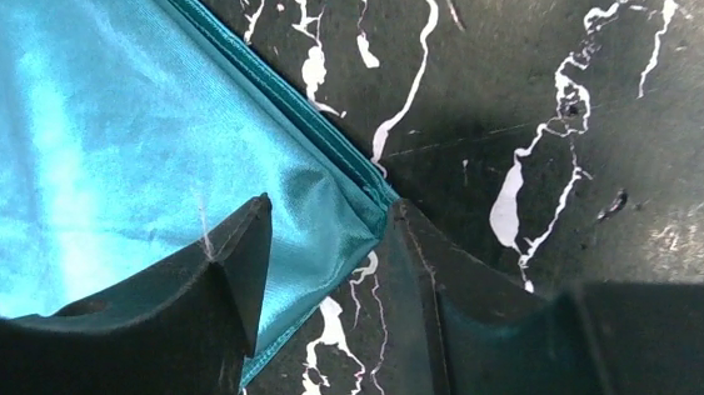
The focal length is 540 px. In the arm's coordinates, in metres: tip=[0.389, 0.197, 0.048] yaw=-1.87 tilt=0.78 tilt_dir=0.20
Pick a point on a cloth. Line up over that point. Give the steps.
Cloth: at (70, 121)
Where the gripper would land: (367, 182)
Error right in the picture ≈ -0.130 m
Error up in the picture ≈ 0.011 m
Picture right, in the arm's axes = (cos(yaw), sin(yaw)) = (cos(-1.87), sin(-1.87)) = (-0.295, -0.956)
Picture up, in the arm's axes = (-sin(yaw), cos(yaw)) = (0.956, -0.295)
Move = error right * picture right + error up * picture up = -0.130 * (-0.295, -0.956) + 0.011 * (0.956, -0.295) = (0.049, 0.121) m
Goal = tip + move = (0.389, 0.197) + (0.049, 0.121) = (0.438, 0.318) m
Distance to move = sqrt(0.049^2 + 0.121^2) = 0.131 m
Lined up before moving (within 0.02 m)? 0.131 >= 0.02, so no
